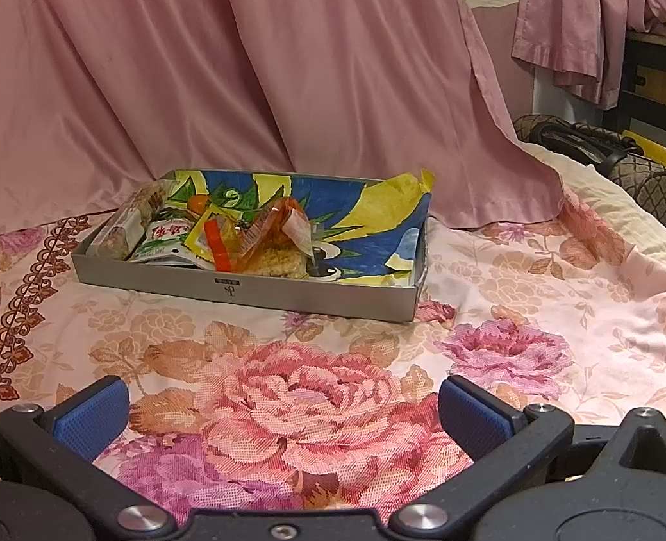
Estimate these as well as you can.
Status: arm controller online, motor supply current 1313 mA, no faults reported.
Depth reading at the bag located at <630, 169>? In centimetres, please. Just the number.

58.8

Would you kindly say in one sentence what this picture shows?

The picture shows a gripper facing an open, shallow box of packaged items on a floral fabric, with pink curtains behind.

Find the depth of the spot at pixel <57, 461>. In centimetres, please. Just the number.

6.1

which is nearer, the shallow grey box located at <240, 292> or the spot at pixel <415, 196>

shallow grey box located at <240, 292>

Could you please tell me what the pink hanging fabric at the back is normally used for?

A curtain like that is normally used to block light or give privacy.

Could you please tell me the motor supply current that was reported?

1313 mA

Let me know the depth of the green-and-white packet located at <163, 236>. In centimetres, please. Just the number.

46.9

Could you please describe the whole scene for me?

A shallow grey box holding several packaged items sits on a pink fabric printed with large flowers, and the inside of the box is painted blue, yellow and green. Pink curtains hang behind it, and some dark items can be seen at the right. The two jaws of a gripper, with blue pads, reach in from the bottom of the view.

